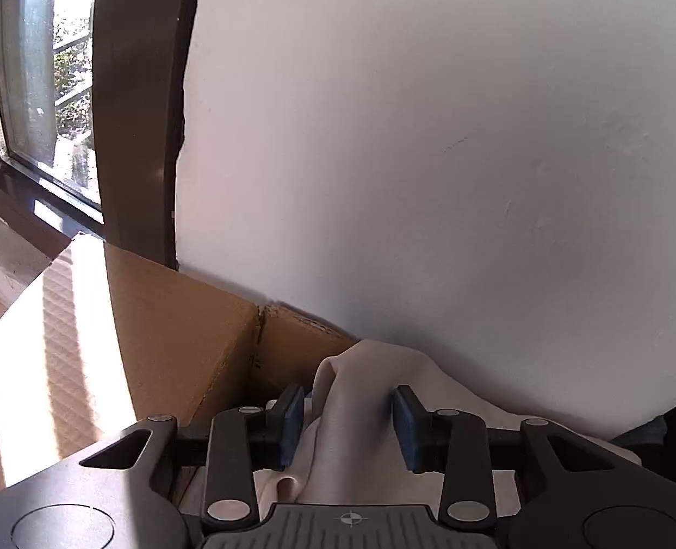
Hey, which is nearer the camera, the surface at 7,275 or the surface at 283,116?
the surface at 283,116
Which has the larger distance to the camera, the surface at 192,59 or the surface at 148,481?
the surface at 192,59
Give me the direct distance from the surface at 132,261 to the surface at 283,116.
0.110 m
